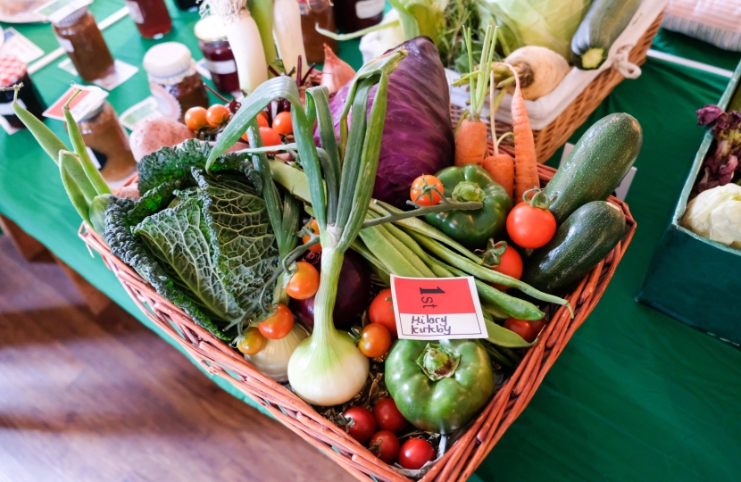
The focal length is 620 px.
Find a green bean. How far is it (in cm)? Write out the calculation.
Pixel: (483, 270)
Edges: (410, 235), (572, 311)
Apparent size = sqrt((572 - 410)**2 + (311 - 235)**2) = 179 px
Physical size ~ 16.2 cm
Distance from the camera = focal length * physical size / apparent size = 620 * 16.2 / 179 = 56.1 cm
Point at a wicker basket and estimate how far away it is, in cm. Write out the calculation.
Pixel: (587, 101)
Edges: (536, 151), (662, 15)
Apparent size = sqrt((662 - 536)**2 + (151 - 15)**2) = 185 px
Physical size ~ 23.8 cm
Distance from the camera = focal length * physical size / apparent size = 620 * 23.8 / 185 = 79.8 cm
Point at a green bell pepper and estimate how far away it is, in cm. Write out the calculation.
Pixel: (439, 382)
Edges: (385, 377), (493, 386)
Apparent size = sqrt((493 - 385)**2 + (386 - 377)**2) = 108 px
Physical size ~ 8.8 cm
Distance from the camera = focal length * physical size / apparent size = 620 * 8.8 / 108 = 50.5 cm
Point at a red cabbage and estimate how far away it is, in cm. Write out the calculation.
Pixel: (410, 122)
Edges: (397, 206), (424, 37)
Apparent size = sqrt((424 - 397)**2 + (206 - 37)**2) = 171 px
Physical size ~ 18.1 cm
Distance from the camera = focal length * physical size / apparent size = 620 * 18.1 / 171 = 65.6 cm
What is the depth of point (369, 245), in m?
0.555
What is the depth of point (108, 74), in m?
0.982
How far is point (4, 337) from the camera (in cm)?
106.2
